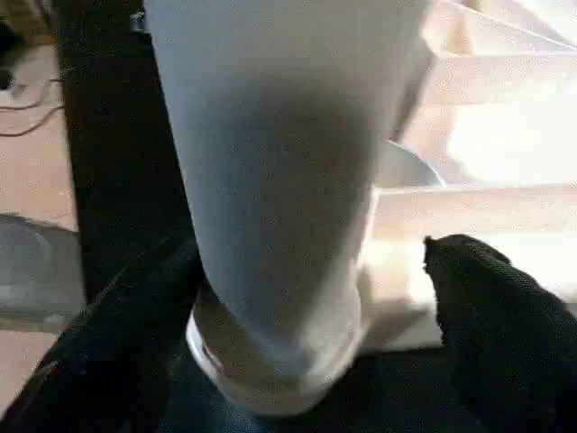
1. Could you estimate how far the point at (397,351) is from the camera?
I'd estimate 15.5 centimeters.
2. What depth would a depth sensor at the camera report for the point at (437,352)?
15.5 centimeters from the camera.
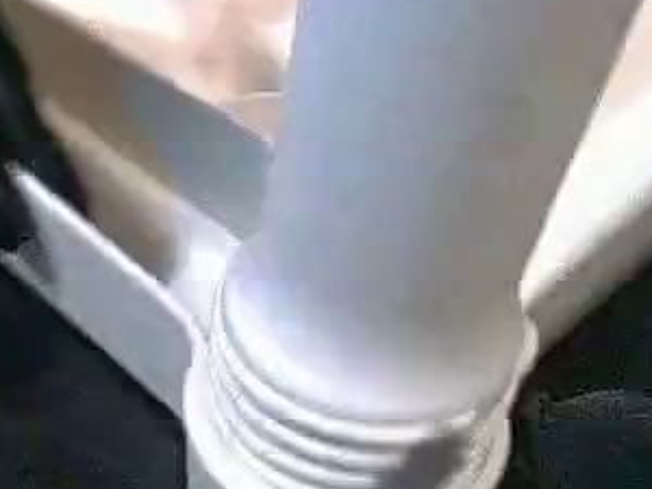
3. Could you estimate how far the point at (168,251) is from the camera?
I'd estimate 25.2 centimeters.
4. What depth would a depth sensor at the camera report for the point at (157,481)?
18.6 centimeters from the camera.
